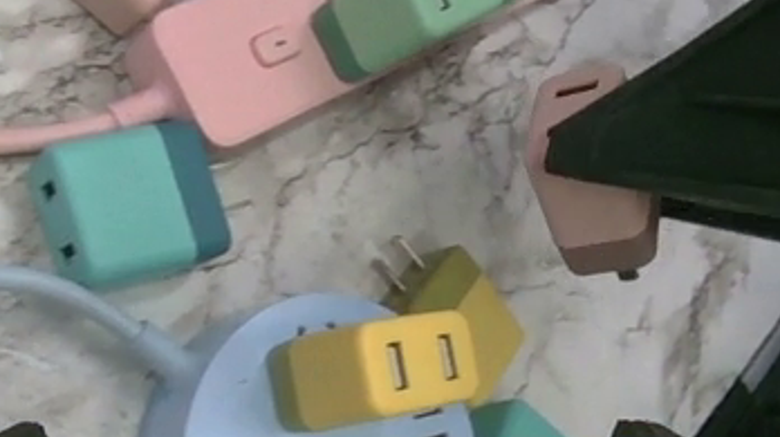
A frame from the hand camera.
### Would a leftward swipe starting at the pink power strip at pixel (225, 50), as seen by the camera, head toward the yellow plug at pixel (391, 366)?
No

### If this photo were flipped left to right, would the yellow plug at pixel (391, 366) appear to the right or left of the pink power strip?
Left

### Reading the image from its top edge downward, does the pink power strip come after the teal plug at pixel (133, 220)?
No

